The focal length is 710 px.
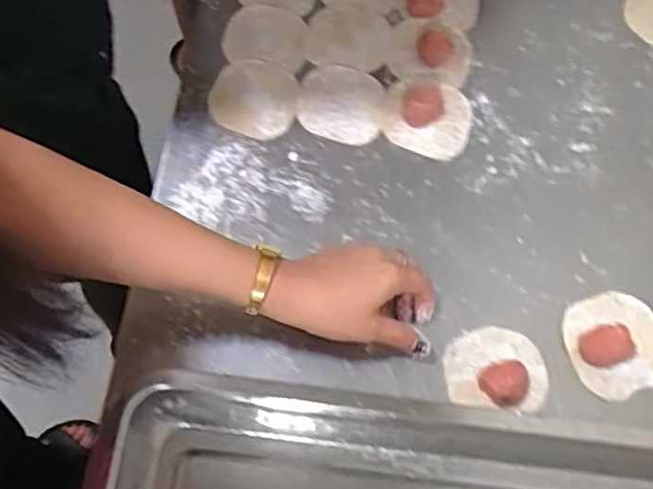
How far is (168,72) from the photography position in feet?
5.872

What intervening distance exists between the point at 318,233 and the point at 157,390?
190 millimetres

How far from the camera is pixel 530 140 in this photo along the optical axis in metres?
0.653

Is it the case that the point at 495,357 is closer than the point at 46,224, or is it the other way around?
the point at 46,224

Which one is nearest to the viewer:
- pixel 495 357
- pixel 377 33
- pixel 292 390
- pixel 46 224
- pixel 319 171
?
pixel 46 224

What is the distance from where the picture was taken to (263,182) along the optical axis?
62.7cm

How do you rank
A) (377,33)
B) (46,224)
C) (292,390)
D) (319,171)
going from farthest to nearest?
(377,33), (319,171), (292,390), (46,224)

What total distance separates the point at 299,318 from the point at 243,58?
297mm

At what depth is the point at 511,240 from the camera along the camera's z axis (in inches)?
24.07

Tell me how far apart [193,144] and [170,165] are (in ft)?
0.095

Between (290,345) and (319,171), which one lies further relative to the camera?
(319,171)

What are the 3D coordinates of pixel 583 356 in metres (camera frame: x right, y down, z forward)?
(0.202, 0.088, 0.568)

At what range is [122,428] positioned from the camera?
49.2 cm

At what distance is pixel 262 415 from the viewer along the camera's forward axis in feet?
1.731

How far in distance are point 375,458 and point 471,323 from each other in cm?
13.4

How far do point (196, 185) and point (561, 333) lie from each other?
0.330 meters

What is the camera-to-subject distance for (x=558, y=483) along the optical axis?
52.7 cm

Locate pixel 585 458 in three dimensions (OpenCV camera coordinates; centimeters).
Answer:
(19.0, 15.7, 53.1)

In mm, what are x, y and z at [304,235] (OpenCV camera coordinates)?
(-19, -8, 606)

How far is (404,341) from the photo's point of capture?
1.763 feet

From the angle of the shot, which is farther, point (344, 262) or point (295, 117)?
point (295, 117)

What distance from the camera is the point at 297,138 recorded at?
64.5cm

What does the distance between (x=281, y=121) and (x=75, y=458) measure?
0.840 metres
